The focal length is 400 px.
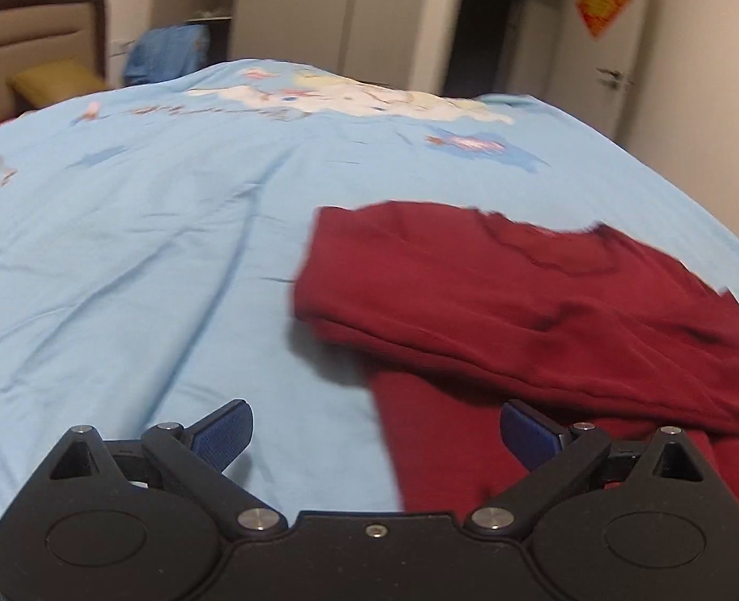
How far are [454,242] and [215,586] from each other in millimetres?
316

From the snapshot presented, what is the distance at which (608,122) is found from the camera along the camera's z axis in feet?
5.87

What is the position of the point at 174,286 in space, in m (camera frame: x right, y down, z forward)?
(-0.121, -0.009, 0.228)

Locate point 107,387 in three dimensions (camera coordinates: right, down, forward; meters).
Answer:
(-0.118, 0.038, 0.149)

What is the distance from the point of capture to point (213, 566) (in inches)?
1.94

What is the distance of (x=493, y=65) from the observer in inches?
143.74

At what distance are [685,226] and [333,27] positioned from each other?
2547mm

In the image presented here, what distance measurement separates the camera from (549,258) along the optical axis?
0.34 m

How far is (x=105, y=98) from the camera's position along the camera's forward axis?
72.2cm

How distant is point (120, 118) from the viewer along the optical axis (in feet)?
2.11

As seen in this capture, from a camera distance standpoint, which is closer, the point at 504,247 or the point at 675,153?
the point at 504,247

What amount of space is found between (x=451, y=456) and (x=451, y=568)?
11.6 cm

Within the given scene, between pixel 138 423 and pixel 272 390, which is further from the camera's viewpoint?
pixel 272 390

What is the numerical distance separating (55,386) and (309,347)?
0.458 feet

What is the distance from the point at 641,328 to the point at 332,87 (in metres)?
1.24

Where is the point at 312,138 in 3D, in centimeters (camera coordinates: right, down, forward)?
(-9.1, -25.5, 59.2)

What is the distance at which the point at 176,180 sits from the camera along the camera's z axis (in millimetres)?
375

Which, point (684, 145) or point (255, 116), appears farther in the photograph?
point (684, 145)

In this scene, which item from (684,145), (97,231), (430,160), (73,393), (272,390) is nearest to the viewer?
(73,393)

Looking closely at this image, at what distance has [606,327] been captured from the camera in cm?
24.8

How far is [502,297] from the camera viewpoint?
0.870 ft

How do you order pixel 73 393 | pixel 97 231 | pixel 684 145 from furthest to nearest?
1. pixel 684 145
2. pixel 97 231
3. pixel 73 393

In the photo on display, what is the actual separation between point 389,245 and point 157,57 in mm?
2538
